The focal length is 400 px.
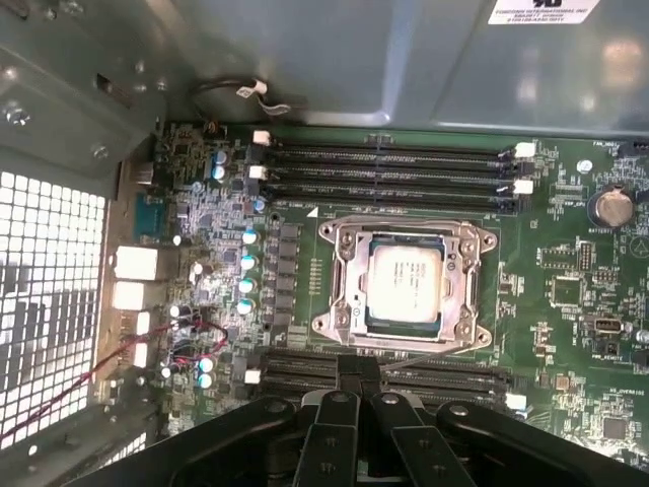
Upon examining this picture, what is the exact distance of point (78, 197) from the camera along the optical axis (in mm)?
193

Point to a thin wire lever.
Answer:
[426,357]

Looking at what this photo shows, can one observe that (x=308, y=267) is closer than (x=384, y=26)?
No

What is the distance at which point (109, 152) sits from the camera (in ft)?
0.611

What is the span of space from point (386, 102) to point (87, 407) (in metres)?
0.225

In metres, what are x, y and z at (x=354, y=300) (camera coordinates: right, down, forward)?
(0.017, 0.030, 0.230)

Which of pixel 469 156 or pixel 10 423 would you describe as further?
pixel 469 156

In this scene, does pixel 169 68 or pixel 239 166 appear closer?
pixel 169 68

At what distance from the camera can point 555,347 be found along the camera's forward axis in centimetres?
22.5

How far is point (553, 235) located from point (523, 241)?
0.056ft

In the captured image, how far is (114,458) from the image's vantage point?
0.652 ft

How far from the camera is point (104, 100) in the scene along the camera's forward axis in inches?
6.54

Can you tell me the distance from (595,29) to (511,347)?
161mm

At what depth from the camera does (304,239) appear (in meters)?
0.240

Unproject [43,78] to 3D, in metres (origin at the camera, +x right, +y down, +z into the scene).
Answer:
(-0.098, -0.059, 0.137)

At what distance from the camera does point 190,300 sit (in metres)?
0.244

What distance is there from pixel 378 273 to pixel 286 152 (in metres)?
0.091

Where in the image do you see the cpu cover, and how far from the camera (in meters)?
[462,250], 0.226 meters

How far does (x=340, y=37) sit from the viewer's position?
0.157 metres
